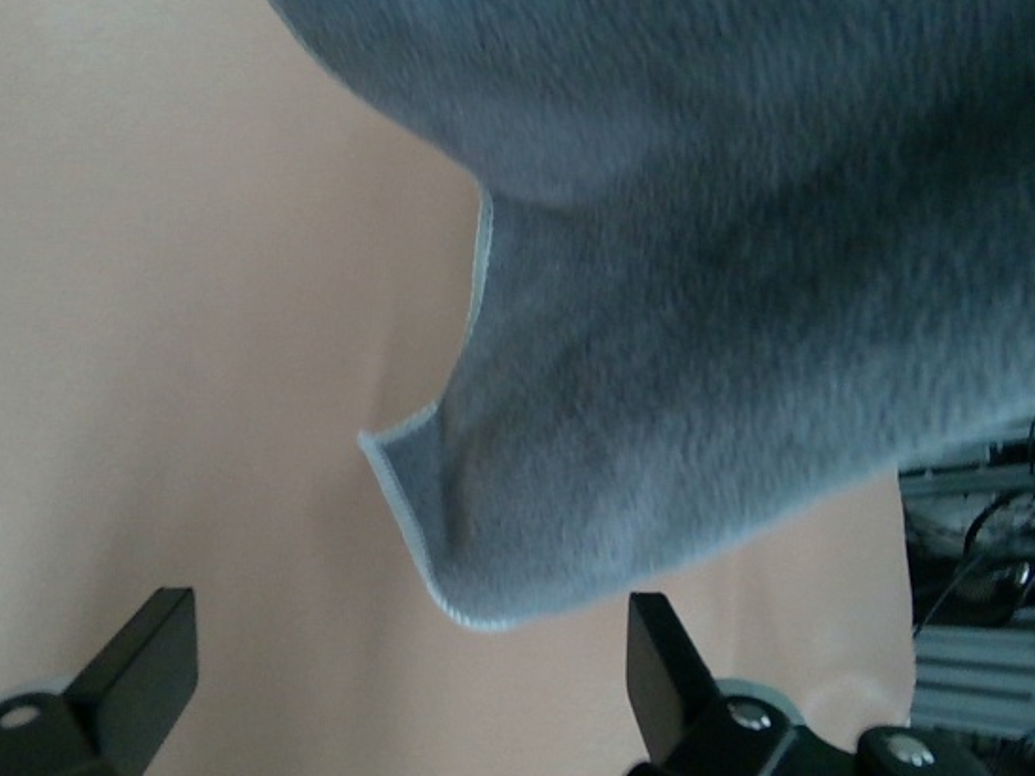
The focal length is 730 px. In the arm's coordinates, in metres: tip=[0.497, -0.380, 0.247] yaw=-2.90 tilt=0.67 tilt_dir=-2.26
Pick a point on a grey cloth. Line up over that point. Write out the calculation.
Grey cloth: at (746, 106)
Where the gripper would land: (170, 578)
Gap right in the picture: about 0.019 m
Gap up in the picture: about 0.087 m
Picture right, in the arm's axes = (cos(yaw), sin(yaw)) = (cos(-2.90), sin(-2.90)) = (-0.971, -0.239)
Picture up, in the arm's axes = (-sin(yaw), cos(yaw)) = (0.239, -0.971)
Move = gap right * picture right + gap up * picture up = 0.019 * (-0.971, -0.239) + 0.087 * (0.239, -0.971) = (0.002, -0.089) m
Target = tip + move = (0.497, -0.380) + (0.002, -0.089) = (0.499, -0.469) m
Length of the move = sqrt(0.002^2 + (-0.089)^2) = 0.089 m
Lined up before moving (within 0.02 m)? 0.089 >= 0.02, so no
